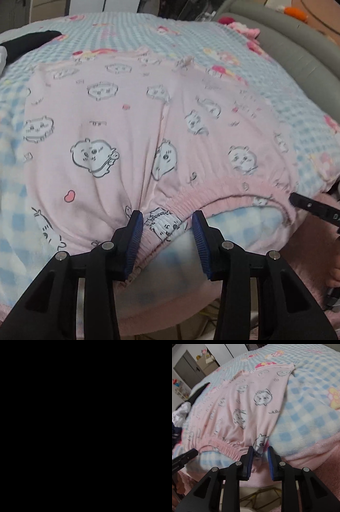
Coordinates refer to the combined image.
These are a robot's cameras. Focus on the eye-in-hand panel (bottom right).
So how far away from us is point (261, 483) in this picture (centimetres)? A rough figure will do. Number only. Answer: 11
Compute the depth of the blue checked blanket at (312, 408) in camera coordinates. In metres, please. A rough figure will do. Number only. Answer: 0.10
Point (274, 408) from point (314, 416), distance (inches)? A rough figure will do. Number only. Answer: 3
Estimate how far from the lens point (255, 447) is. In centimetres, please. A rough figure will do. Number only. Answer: 11
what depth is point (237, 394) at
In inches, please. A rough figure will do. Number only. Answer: 8
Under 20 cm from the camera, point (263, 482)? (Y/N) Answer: Y
